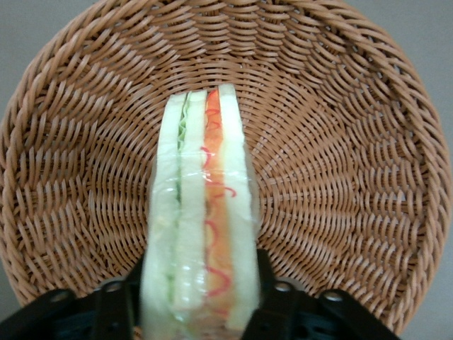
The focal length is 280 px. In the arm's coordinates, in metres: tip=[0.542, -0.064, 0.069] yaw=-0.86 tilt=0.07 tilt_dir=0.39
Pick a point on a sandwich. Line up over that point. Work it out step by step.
Sandwich: pixel (201, 212)
Going straight down, the gripper lands at: (208, 261)
Gap right in the image: about -0.001 m
Gap up in the image: about 0.038 m
Image right, in the arm's axes = (cos(yaw), sin(yaw)) = (cos(-0.86), sin(-0.86)) = (0.652, -0.758)
Image up, in the arm's axes = (-sin(yaw), cos(yaw)) = (0.758, 0.652)
Move = gap right * image right + gap up * image up = -0.001 * (0.652, -0.758) + 0.038 * (0.758, 0.652) = (0.028, 0.026) m
Target = tip + move = (0.542, -0.064) + (0.028, 0.026) = (0.570, -0.038) m
Distance to move = sqrt(0.028^2 + 0.026^2) = 0.038 m
Already lined up (within 0.02 m)? 0.038 >= 0.02, so no
